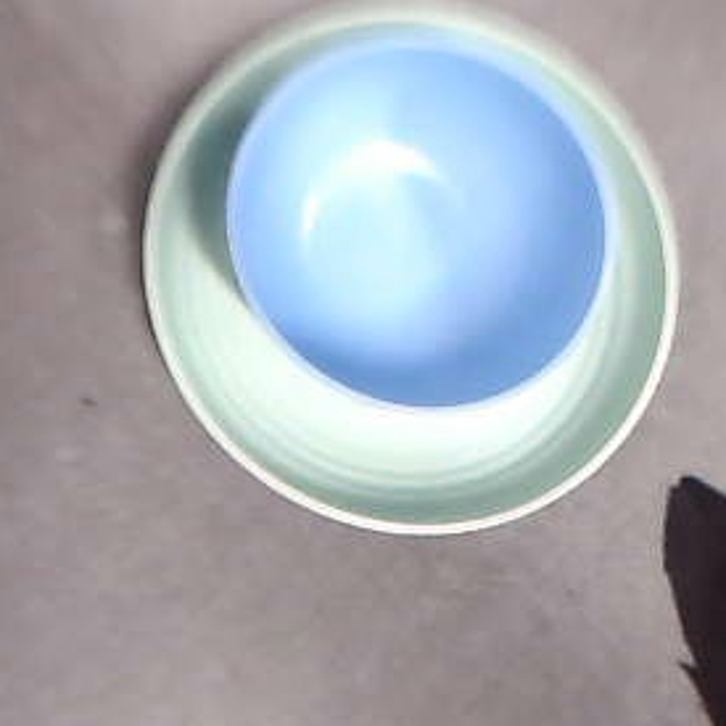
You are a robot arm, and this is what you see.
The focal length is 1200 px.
Quick one: is the plate under 98 mm wide?
A: Yes
B: No
-> B
What distance separates the bowl from the camera?
A: 928 mm
B: 328 mm
C: 464 mm
D: 656 mm
-> C
distance camera the plate
A: 222 mm
B: 461 mm
C: 51 mm
D: 107 mm
-> B
